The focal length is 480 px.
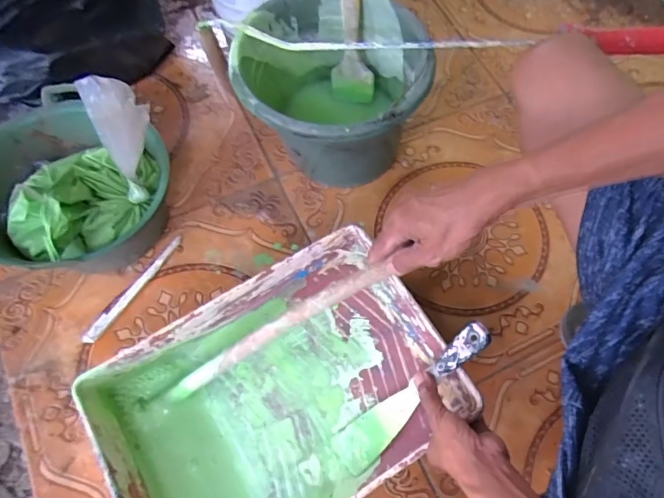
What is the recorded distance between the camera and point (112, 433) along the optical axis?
1.786ft

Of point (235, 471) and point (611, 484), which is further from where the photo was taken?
point (235, 471)

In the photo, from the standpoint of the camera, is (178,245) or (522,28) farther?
(522,28)

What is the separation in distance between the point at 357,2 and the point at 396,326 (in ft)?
1.455

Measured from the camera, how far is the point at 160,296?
0.683 meters

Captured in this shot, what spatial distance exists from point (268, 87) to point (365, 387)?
17.57 inches

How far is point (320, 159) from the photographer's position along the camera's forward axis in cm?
65.9

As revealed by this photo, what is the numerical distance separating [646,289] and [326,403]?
349mm

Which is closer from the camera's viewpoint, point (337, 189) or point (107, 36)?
point (337, 189)

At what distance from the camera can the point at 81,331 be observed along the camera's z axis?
2.210 ft

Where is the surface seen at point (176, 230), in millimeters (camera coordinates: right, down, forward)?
(-210, -21, 732)

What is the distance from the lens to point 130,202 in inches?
26.29

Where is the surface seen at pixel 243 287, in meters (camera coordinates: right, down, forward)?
(-0.097, 0.048, 0.578)

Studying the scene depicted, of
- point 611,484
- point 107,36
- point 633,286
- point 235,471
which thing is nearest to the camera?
point 611,484

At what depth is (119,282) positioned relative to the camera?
27.61 inches

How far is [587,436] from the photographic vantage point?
338 mm

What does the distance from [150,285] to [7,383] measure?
199 mm

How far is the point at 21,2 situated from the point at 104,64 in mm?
107

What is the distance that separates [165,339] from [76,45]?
0.490 m

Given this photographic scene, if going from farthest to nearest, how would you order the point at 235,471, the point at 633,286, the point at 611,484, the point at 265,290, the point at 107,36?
the point at 107,36 > the point at 265,290 > the point at 235,471 > the point at 633,286 > the point at 611,484

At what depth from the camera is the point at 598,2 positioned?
888mm

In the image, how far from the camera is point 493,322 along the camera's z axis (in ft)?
1.998

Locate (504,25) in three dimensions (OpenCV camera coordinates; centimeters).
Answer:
(32.3, -40.9, 88.8)
